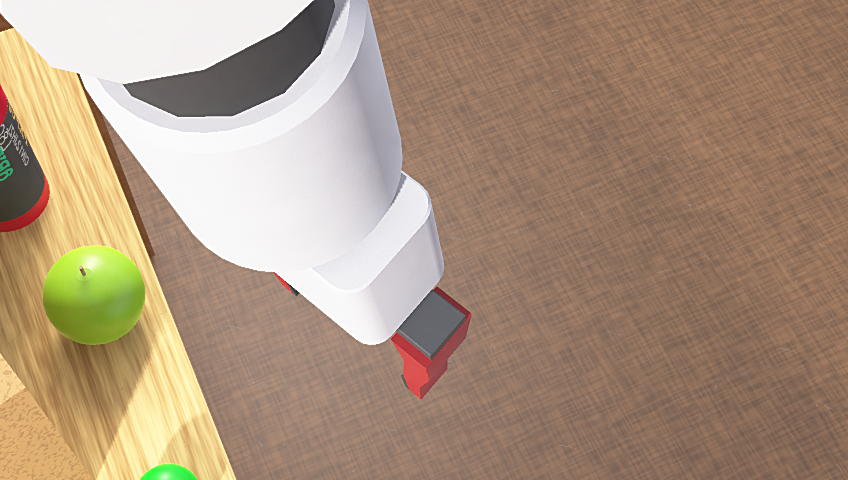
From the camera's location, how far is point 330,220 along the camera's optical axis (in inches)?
11.39

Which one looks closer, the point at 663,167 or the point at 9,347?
the point at 9,347

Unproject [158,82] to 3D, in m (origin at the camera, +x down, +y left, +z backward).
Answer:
(-0.029, 0.049, -0.228)

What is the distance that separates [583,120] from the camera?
189.0 centimetres

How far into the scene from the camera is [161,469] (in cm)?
77.2

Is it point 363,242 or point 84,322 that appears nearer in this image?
point 363,242

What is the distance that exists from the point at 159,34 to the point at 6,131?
674mm

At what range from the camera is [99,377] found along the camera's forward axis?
2.759ft

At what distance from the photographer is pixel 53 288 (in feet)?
2.658

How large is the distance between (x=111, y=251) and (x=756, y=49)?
4.545 ft

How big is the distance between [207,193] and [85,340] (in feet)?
1.937

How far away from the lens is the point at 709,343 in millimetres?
1718

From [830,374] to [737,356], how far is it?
0.420 ft

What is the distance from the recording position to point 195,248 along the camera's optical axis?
1.775m

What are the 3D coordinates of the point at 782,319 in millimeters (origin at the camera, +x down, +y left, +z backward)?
(112, -504, -1737)

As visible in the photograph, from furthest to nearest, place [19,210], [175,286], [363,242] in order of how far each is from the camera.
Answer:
[175,286], [19,210], [363,242]

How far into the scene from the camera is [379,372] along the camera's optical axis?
1.689 m

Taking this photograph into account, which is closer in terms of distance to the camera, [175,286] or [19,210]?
[19,210]

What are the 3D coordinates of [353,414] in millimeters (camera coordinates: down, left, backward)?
(235, 95, -1660)

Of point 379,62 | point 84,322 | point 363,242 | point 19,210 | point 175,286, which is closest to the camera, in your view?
point 379,62

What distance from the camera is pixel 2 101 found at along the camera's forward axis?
80.1 cm

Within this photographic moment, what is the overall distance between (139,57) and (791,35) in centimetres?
192.0

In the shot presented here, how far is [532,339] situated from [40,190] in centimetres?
94.8
